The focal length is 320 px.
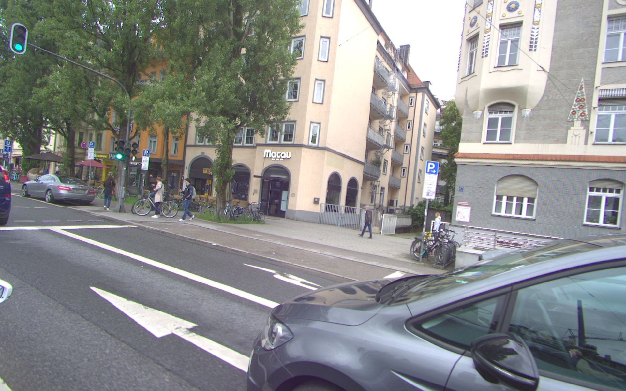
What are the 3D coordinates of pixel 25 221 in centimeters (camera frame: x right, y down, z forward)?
(-831, 48, 926)

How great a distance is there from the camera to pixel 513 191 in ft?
55.9

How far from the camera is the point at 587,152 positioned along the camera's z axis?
15355 mm

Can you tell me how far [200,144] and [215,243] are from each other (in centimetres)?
2272

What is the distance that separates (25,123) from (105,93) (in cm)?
1761

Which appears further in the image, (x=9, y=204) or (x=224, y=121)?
(x=224, y=121)

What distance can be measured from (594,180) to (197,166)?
2843 centimetres

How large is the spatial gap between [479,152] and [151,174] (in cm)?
3268

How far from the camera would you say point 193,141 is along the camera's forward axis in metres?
30.4

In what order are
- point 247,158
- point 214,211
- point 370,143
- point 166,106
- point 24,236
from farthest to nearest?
point 370,143, point 247,158, point 214,211, point 166,106, point 24,236

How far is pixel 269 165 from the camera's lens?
79.3ft

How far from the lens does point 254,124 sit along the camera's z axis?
15951 millimetres

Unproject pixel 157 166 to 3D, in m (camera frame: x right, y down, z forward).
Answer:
(-15.68, -3.66, 32.11)

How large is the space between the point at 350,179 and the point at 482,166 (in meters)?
10.9

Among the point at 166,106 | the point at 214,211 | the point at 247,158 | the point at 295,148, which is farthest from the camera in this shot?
the point at 247,158

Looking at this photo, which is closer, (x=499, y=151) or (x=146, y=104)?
(x=146, y=104)

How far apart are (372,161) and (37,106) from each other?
27.1m

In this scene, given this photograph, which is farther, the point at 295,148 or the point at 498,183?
the point at 295,148

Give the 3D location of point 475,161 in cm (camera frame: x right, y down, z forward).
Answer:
(888, -227, 1772)

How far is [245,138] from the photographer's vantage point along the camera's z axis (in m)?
27.0

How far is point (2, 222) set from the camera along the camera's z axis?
776 centimetres

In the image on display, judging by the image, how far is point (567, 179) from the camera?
1574cm

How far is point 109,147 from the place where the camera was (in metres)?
38.1
